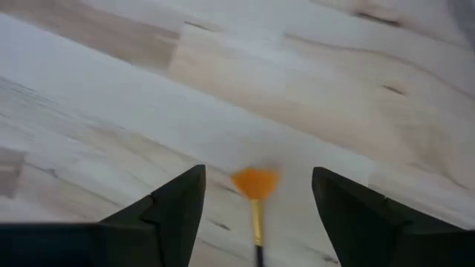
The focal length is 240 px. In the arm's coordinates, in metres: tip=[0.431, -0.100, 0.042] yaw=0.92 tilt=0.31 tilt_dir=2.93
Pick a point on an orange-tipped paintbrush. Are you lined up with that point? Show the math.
Orange-tipped paintbrush: at (255, 194)
Going straight down, the gripper lands at: (264, 156)
Offset right in the picture ≈ -0.005 m
Offset up in the picture ≈ -0.026 m
Picture right, in the arm's axes = (cos(yaw), sin(yaw)) = (cos(0.92), sin(0.92)) = (0.606, 0.796)
Picture up, in the arm's axes = (-sin(yaw), cos(yaw)) = (-0.796, 0.606)
Move = offset right × picture right + offset up × picture up = -0.005 × (0.606, 0.796) + (-0.026) × (-0.796, 0.606) = (0.018, -0.020) m
Target = tip + move = (0.431, -0.100) + (0.018, -0.020) = (0.449, -0.120) m
Distance to move = √(0.018² + (-0.020)²) = 0.027 m
Lined up (within 0.02 m)? 0.027 ≥ 0.02, so no
